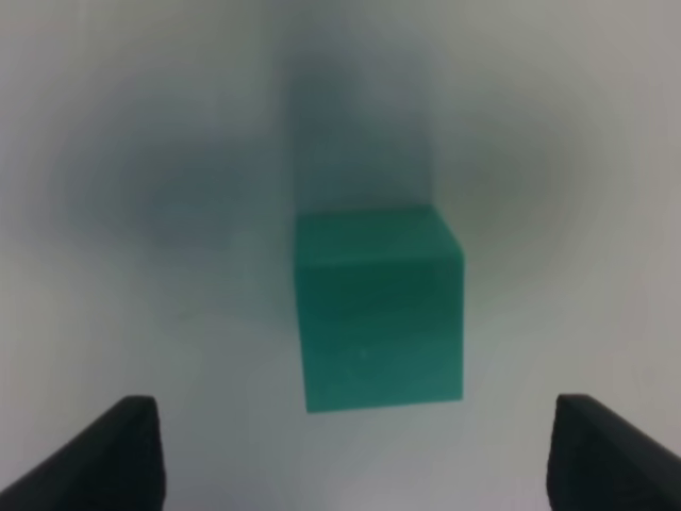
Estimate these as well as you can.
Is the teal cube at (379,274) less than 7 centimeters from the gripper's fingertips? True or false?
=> true
